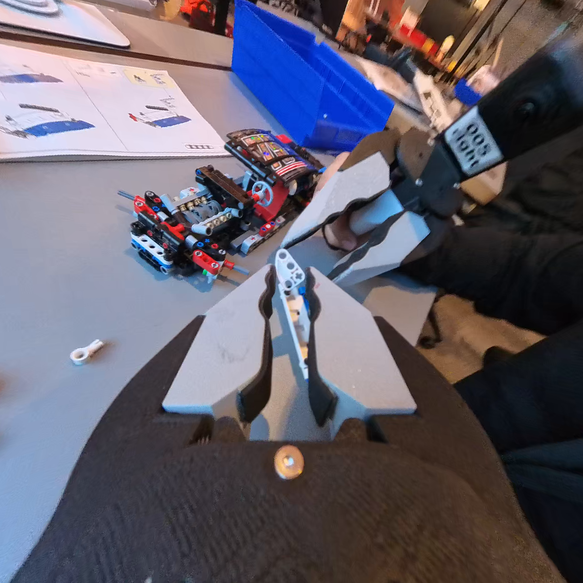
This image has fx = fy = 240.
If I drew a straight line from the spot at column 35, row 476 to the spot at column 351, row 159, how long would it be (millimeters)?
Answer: About 246 millimeters, straight-line.
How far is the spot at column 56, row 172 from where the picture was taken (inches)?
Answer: About 8.4 inches.
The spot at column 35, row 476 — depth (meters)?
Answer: 0.117 meters.
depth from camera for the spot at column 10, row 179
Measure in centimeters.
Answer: About 19.4 centimeters.
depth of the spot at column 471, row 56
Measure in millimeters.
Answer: Depth: 4370 millimeters.
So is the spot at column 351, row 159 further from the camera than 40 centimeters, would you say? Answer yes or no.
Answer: no
